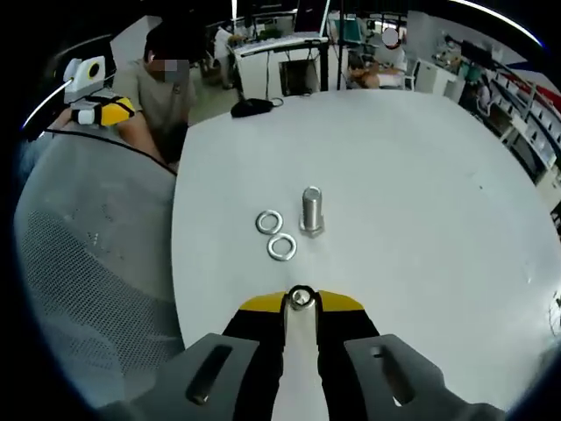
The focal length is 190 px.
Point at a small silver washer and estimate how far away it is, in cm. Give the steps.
Pixel: (281, 236)
Opposite edges: (267, 247), (295, 247)
Apparent span = 295 - 267 = 28 px
Real span ~ 3.4 cm
Distance from the camera = focal length * real span / apparent span = 190 * 3.4 / 28 = 23.1 cm
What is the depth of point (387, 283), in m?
0.186
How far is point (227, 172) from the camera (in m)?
0.305
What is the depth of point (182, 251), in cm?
22.5
